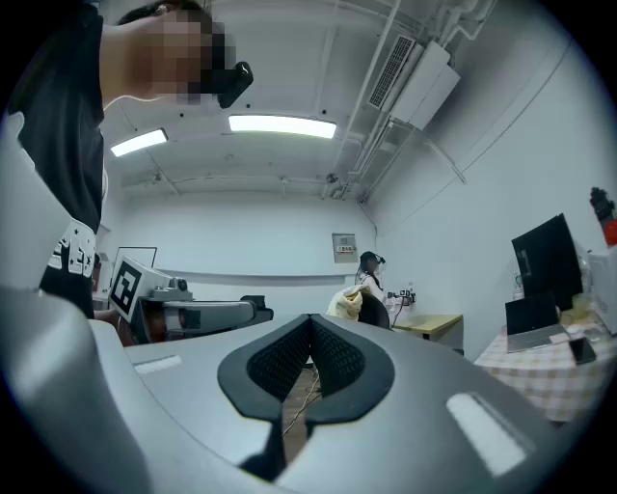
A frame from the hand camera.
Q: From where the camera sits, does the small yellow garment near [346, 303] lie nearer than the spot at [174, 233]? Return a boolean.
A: true
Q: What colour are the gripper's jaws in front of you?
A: Black
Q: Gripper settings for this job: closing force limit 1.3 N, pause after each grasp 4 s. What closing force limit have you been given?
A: 1.3 N
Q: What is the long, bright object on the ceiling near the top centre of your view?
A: It is a lit ceiling light.
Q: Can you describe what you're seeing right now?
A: I see a white-walled room through a wide-angle lens, with gripper jaws in front, a person standing close by on the left, another person in a cap further back, and a table with a laptop and a monitor on the right.
